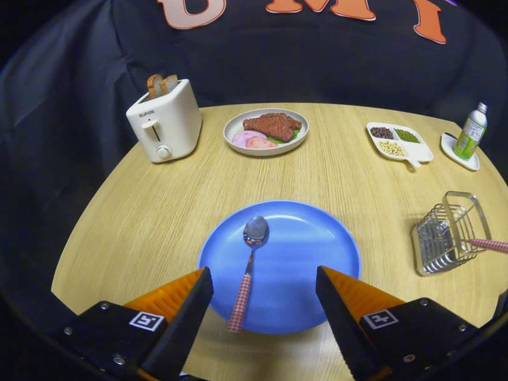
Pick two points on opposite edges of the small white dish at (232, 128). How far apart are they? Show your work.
Actual span ~ 20.3 cm
Edge pixels: (223, 132), (308, 132)
Span in the image = 308 - 223 = 85 px
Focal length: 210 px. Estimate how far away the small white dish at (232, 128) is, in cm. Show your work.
Depth = focal length * actual span / span in the image = 210 * 20.3 / 85 = 50.2 cm
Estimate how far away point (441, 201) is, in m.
0.281
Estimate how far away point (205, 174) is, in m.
0.399
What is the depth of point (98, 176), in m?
0.737
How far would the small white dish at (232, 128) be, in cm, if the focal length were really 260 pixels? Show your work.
Depth = focal length * actual span / span in the image = 260 * 20.3 / 85 = 62.1 cm
